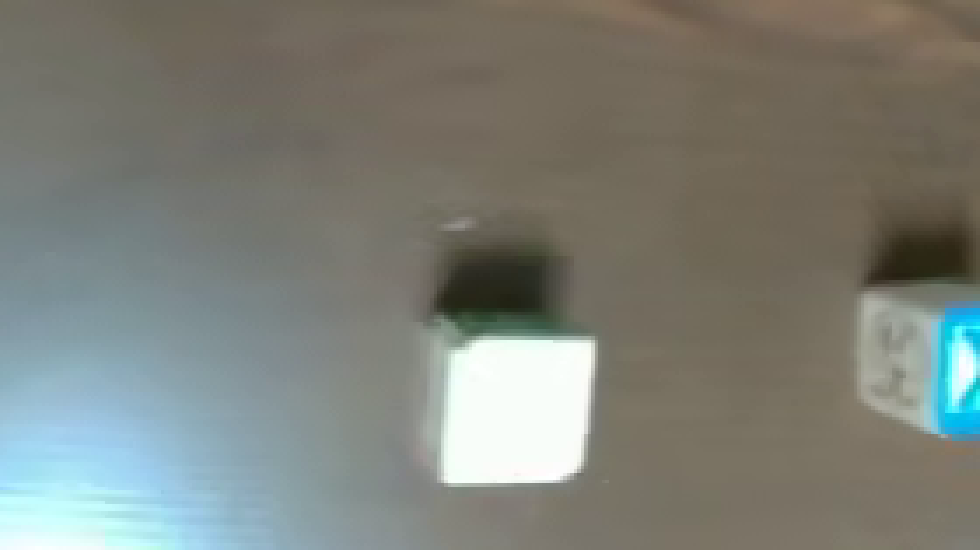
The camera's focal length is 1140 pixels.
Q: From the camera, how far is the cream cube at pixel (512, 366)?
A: 24.6cm.
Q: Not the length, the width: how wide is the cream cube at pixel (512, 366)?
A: 3.4cm.
